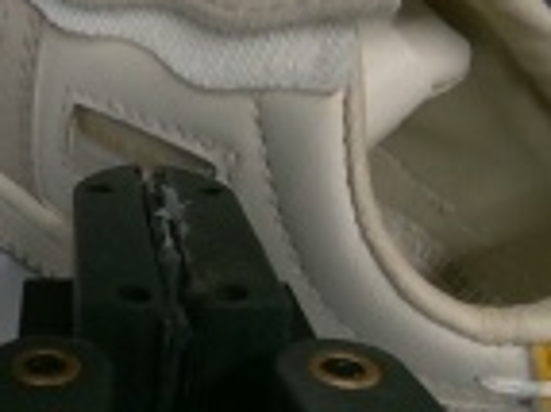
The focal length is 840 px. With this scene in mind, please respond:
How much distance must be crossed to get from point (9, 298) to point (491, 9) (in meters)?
0.088

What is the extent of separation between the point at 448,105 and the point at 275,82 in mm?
46

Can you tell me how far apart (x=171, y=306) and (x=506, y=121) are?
0.281 ft

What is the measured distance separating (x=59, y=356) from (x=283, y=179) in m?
0.044

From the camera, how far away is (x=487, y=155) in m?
0.154

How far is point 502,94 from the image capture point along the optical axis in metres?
0.146

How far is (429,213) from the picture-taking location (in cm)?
15.9

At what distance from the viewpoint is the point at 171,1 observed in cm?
11.6

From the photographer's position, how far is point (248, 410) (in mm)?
82

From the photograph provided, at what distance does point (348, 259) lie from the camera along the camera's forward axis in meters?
0.100

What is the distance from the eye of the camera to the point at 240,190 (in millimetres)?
104

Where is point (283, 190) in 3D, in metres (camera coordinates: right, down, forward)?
(0.000, -0.002, 0.105)

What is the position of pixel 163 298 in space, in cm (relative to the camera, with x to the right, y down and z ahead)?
(-1.1, 0.9, 8.1)

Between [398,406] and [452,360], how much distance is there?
29mm

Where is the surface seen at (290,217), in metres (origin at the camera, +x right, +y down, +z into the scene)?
(0.001, 0.001, 0.104)

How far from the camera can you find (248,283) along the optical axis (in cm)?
8.4

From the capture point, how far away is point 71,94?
11.0cm

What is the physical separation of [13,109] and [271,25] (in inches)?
1.55
